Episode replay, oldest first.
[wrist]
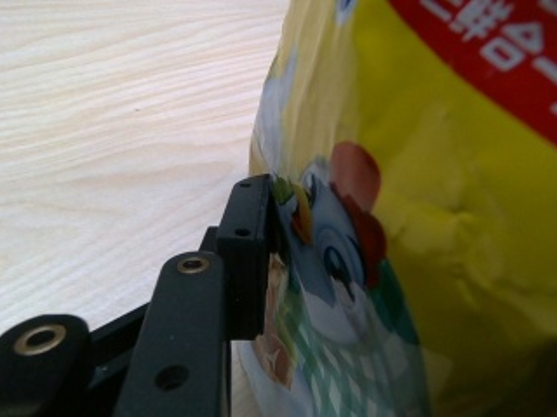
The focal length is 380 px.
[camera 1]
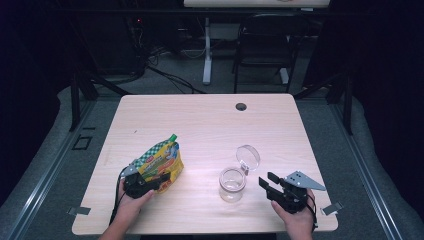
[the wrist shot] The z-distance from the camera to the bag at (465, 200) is 5 centimeters.
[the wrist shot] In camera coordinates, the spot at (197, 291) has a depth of 7 centimeters.
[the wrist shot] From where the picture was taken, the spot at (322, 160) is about 7 centimeters away.
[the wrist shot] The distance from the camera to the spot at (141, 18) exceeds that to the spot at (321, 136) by 18 centimeters.
